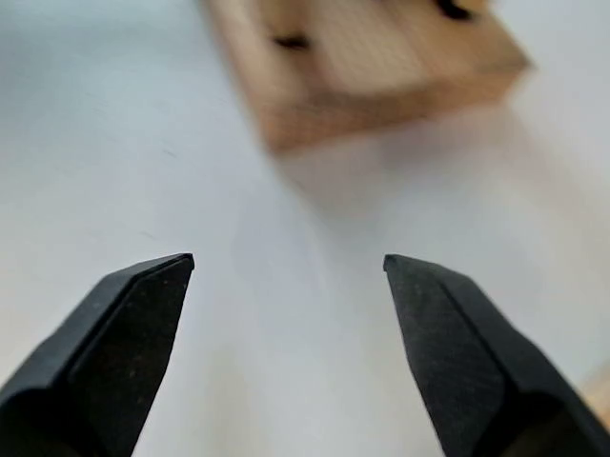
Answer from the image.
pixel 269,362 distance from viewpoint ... 0.119 m.
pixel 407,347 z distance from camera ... 0.087 m.
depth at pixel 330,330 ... 0.129 m.
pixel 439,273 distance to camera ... 0.072 m.
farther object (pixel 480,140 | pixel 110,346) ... Pixel 480,140.
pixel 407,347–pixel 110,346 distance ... 0.077 m.
